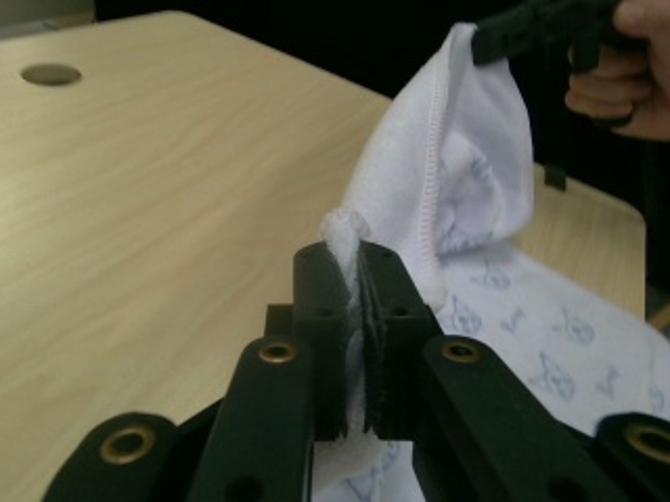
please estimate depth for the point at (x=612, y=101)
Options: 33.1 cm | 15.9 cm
33.1 cm
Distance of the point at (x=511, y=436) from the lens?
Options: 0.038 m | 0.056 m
0.056 m
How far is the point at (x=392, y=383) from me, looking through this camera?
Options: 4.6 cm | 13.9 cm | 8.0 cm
8.0 cm
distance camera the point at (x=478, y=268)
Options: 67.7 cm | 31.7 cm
31.7 cm
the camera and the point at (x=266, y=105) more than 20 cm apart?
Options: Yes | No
Yes
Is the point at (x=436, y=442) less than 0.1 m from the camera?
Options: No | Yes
Yes
